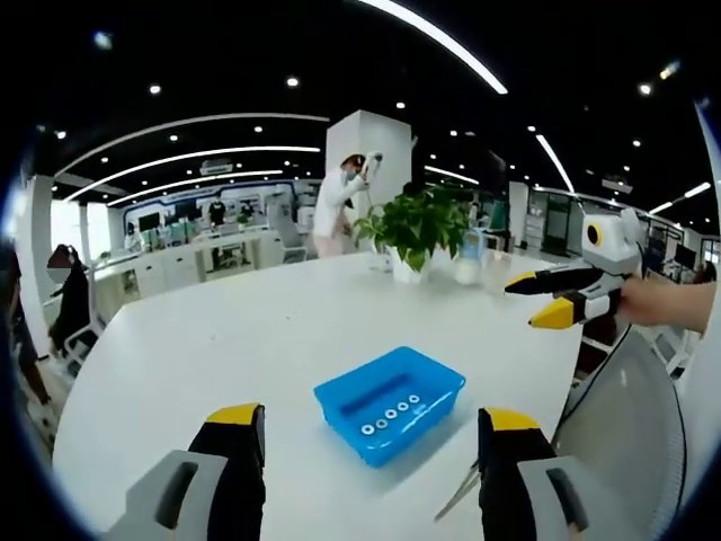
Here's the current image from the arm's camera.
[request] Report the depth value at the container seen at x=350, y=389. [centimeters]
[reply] Approx. 30.6 centimeters
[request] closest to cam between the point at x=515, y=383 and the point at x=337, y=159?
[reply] The point at x=515, y=383
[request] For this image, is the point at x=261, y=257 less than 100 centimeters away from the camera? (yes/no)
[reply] No
